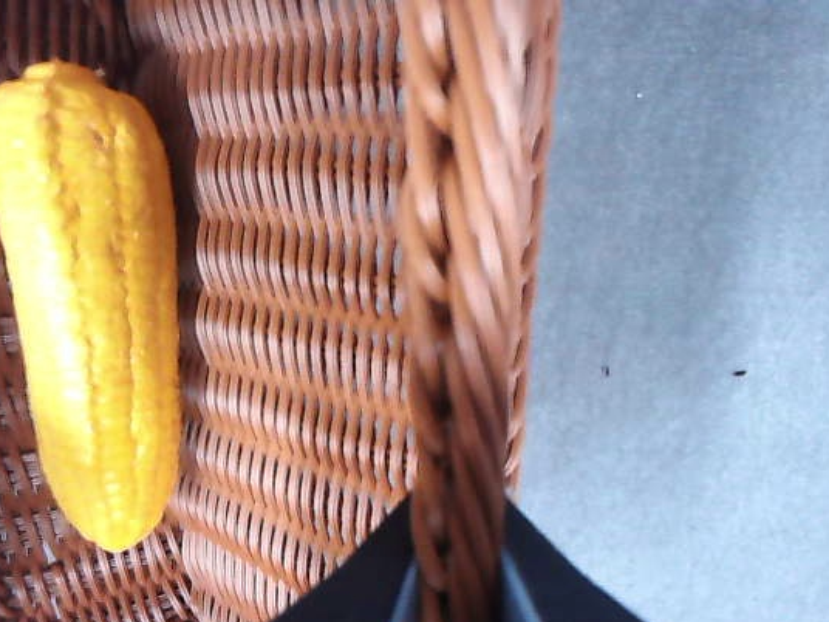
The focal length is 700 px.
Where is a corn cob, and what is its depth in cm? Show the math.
Pixel: (90, 302)
Endpoints: (53, 61), (148, 534)
Apparent size = √((148 − 53)² + (534 − 61)²) = 482 px
Actual size ≈ 13.8 cm
Distance = focal length × actual size ÷ apparent size = 700 × 13.8 ÷ 482 = 20.0 cm
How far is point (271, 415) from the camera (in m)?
0.201
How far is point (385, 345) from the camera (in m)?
0.173
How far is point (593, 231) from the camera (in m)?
0.291
